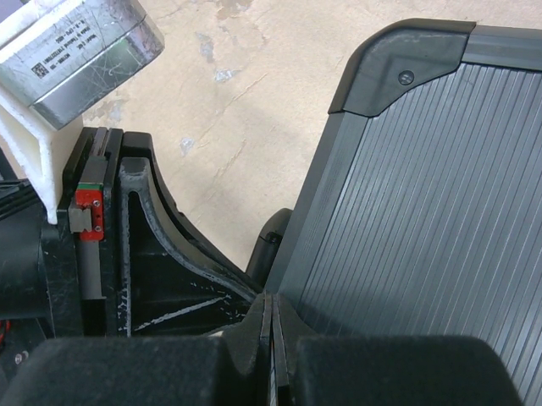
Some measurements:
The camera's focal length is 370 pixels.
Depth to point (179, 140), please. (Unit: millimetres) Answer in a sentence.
In this image, the depth of point (179, 140) is roughly 335mm.
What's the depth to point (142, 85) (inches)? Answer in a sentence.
Point (142, 85) sits 14.7in from the camera.
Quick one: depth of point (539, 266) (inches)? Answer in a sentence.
Looking through the camera, point (539, 266) is about 4.5in away.
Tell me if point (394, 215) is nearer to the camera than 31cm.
Yes
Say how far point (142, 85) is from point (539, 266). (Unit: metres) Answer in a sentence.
A string stretched from point (142, 85) to point (539, 266) would measure 0.365m.
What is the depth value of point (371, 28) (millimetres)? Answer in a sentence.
Point (371, 28) appears at a camera distance of 267mm.
